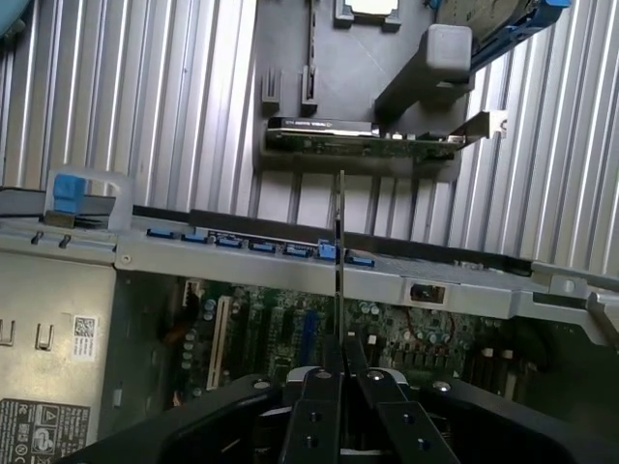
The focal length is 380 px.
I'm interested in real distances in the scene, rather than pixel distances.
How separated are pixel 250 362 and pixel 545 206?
1.126 ft

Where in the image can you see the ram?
(339, 250)

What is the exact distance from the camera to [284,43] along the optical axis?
1.178ft

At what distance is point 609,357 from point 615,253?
0.192 meters

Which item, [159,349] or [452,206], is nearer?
[159,349]

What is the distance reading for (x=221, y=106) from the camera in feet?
1.204

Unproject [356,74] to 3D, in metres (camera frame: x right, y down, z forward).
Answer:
(0.046, -0.155, 0.365)

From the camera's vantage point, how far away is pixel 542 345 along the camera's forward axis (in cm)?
33.8

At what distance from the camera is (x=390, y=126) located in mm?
369

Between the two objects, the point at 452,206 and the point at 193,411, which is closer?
the point at 193,411

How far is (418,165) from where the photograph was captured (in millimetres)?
379

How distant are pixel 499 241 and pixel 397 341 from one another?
0.151m

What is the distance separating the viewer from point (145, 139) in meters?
0.363

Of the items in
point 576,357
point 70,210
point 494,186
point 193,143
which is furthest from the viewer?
point 494,186

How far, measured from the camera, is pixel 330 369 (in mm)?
113

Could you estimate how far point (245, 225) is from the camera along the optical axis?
14.18 inches

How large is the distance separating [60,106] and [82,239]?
0.227 meters

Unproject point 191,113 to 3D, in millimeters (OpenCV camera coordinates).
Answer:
(-113, -119, 366)
